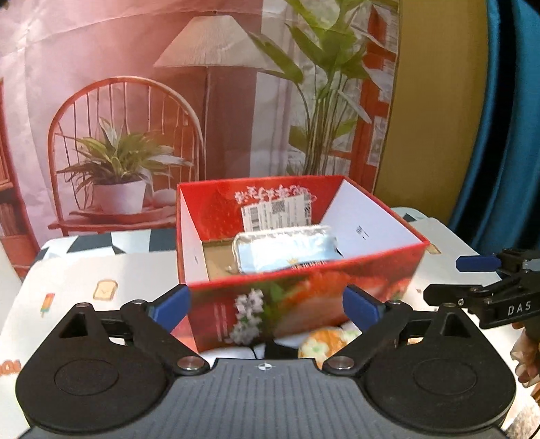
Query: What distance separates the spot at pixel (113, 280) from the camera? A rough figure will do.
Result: 0.35 m
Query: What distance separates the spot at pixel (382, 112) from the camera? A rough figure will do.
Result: 0.61 m
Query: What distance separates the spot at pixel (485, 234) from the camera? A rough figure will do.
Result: 0.53 m
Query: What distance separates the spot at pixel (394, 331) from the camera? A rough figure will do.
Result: 0.07 m
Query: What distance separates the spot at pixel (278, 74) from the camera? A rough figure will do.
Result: 0.50 m
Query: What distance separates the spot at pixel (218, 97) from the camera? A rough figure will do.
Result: 0.50 m
